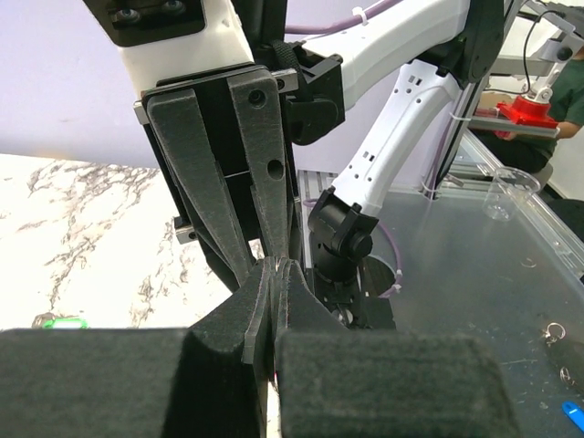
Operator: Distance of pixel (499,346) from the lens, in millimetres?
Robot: Estimated at 513 millimetres.
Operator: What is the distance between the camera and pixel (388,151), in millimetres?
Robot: It's roughly 444 millimetres from the lens.
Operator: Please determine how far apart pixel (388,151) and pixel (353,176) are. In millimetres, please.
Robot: Straight line: 54 millimetres.
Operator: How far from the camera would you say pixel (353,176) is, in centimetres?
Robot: Roughly 46.8 centimetres from the viewpoint.
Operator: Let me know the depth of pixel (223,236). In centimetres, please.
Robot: Estimated at 16.7 centimetres.
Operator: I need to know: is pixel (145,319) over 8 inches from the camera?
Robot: Yes.
